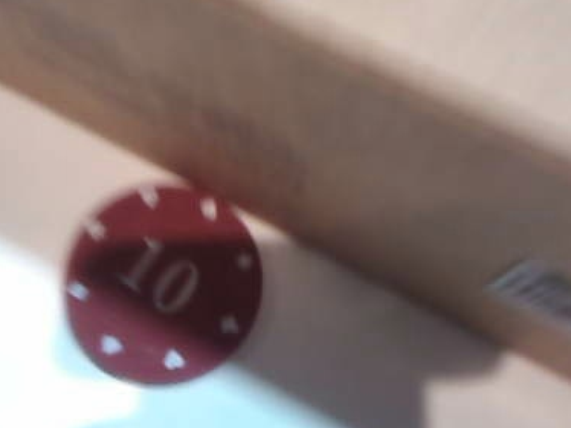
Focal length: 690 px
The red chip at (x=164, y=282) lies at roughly 13 cm from the camera.
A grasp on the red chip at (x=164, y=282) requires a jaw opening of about 4 cm.
